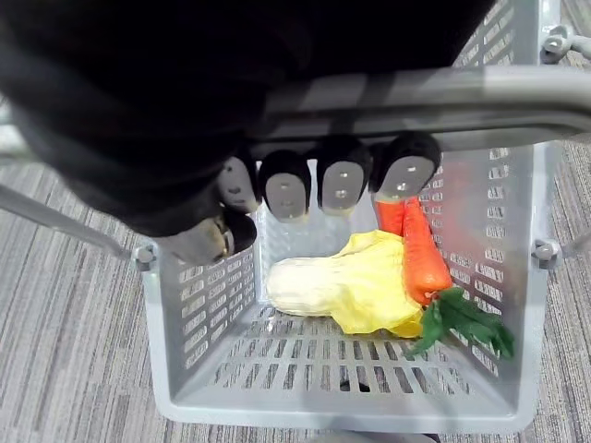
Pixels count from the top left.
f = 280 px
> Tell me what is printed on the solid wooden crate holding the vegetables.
It's a slotted plastic basket, not a wooden crate.
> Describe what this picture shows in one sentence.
A black robotic hand with grey-tipped fingers is held over a grey plastic basket containing a napa cabbage with yellow leaves and orange carrot-like vegetables with green tops.
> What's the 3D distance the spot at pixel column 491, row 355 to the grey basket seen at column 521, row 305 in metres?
0.05 m
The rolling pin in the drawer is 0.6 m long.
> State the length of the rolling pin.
0.6 m
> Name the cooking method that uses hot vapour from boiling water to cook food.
Steaming
